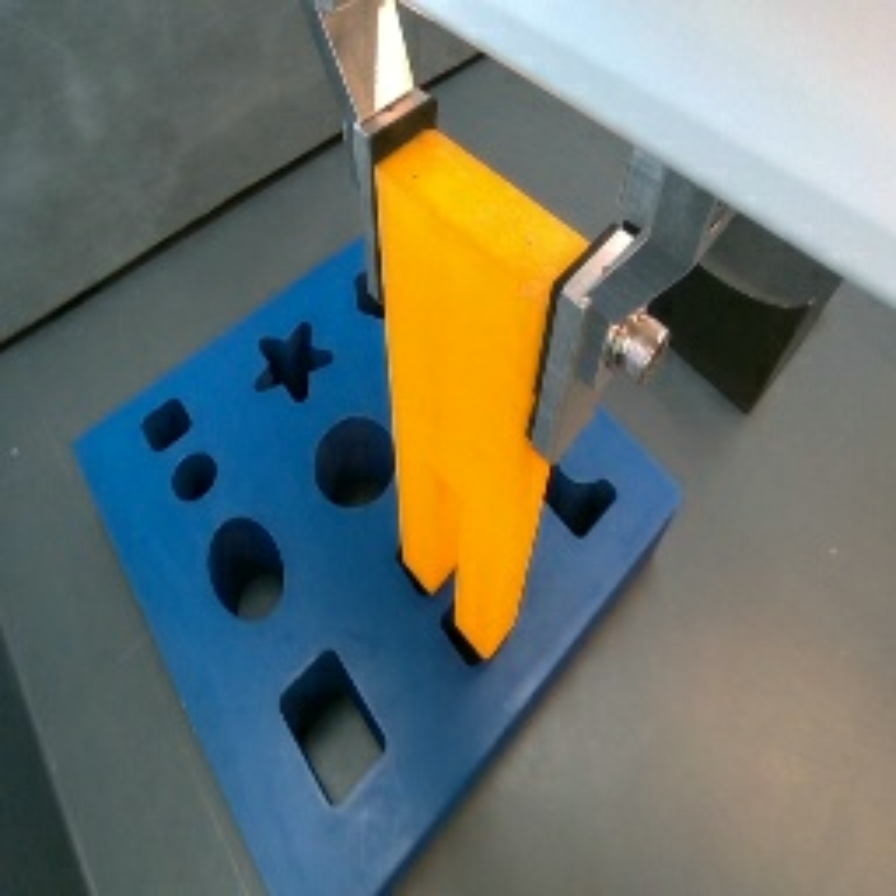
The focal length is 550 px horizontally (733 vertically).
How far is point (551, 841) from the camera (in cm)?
25.2
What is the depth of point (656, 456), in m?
0.35
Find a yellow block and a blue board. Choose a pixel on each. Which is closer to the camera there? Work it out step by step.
Yellow block: pixel (470, 267), depth ≈ 11.8 cm
Blue board: pixel (260, 467), depth ≈ 28.2 cm
Comparison: 11.8 < 28.2
Answer: yellow block
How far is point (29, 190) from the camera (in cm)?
37.9
